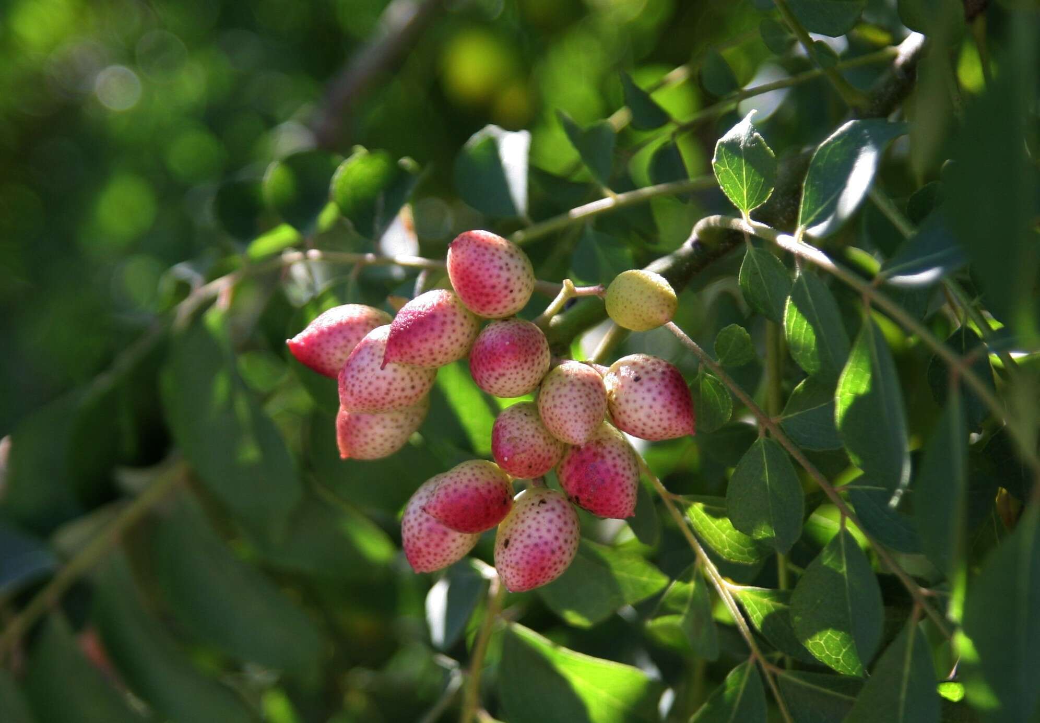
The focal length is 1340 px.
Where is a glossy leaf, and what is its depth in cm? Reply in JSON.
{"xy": [872, 408], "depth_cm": 20.9}
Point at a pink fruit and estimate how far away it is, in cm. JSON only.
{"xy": [535, 539], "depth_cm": 23.6}
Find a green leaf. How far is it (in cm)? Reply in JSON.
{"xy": [228, 432], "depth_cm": 29.7}
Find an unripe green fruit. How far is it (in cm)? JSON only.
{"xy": [641, 299], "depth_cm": 23.0}
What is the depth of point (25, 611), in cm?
31.6
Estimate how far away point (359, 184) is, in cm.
29.8
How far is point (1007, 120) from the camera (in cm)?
17.2
